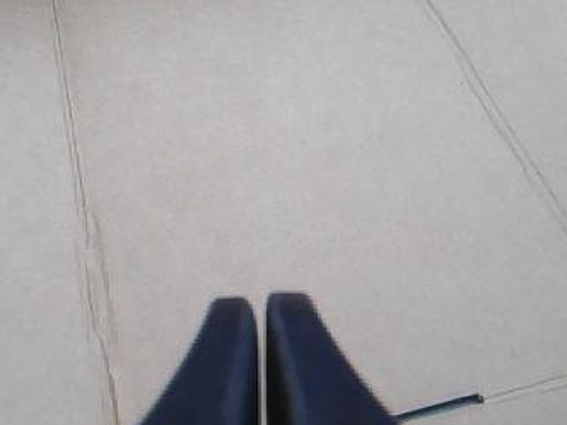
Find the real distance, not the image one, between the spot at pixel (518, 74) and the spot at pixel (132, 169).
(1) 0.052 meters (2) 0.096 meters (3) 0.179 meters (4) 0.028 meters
3

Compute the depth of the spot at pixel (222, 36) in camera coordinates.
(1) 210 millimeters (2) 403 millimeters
2

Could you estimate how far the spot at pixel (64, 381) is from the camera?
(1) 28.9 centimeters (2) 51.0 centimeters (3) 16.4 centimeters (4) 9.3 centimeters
1

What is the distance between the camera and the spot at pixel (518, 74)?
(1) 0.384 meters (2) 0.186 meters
1

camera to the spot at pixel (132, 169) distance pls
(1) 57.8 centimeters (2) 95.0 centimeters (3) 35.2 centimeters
3

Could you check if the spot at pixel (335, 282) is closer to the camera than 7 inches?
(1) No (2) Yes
1

